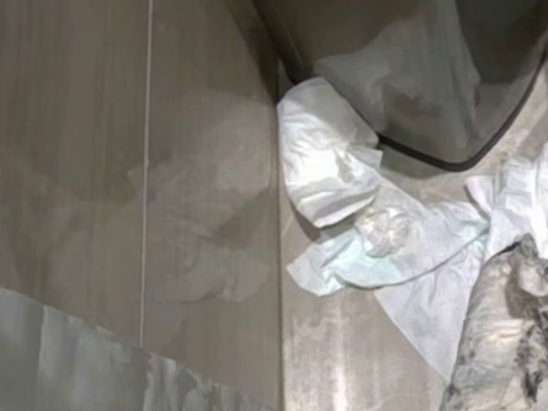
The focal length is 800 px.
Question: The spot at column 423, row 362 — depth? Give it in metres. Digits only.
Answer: 0.673

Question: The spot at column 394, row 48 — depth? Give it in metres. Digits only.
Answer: 0.574

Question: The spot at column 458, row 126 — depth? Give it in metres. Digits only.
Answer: 0.662

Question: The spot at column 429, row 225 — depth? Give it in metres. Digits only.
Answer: 0.701

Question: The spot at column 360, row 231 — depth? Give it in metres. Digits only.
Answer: 0.710

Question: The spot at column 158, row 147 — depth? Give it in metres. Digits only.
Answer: 0.494

